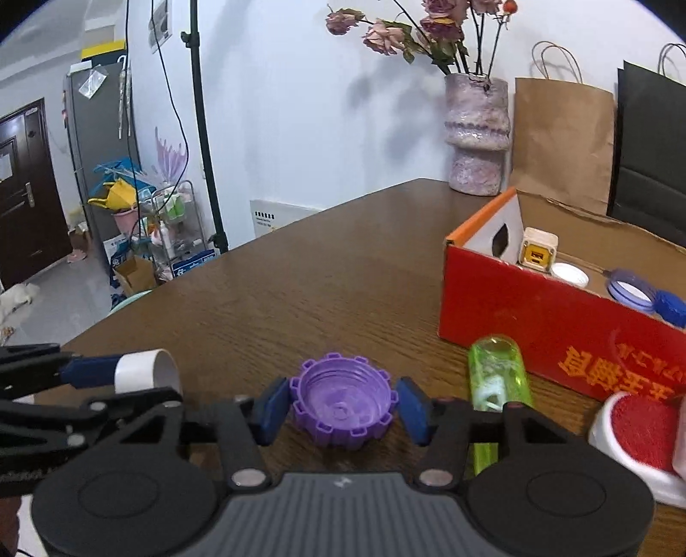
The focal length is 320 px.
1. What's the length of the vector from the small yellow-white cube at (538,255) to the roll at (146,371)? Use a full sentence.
A straight line from the small yellow-white cube at (538,255) to the roll at (146,371) would be 13.8 in long.
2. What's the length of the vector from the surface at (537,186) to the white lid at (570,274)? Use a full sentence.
A straight line from the surface at (537,186) to the white lid at (570,274) would be 13.3 in long.
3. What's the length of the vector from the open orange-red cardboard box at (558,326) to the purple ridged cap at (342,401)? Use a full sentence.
A straight line from the open orange-red cardboard box at (558,326) to the purple ridged cap at (342,401) would be 5.0 in long.
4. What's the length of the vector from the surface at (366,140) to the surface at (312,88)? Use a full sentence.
A straight line from the surface at (366,140) to the surface at (312,88) would be 10.0 in long.
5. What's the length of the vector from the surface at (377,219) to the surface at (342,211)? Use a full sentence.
A straight line from the surface at (377,219) to the surface at (342,211) would be 2.5 in long.
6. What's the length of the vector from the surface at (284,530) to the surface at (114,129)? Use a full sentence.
A straight line from the surface at (284,530) to the surface at (114,129) would be 111.8 in long.
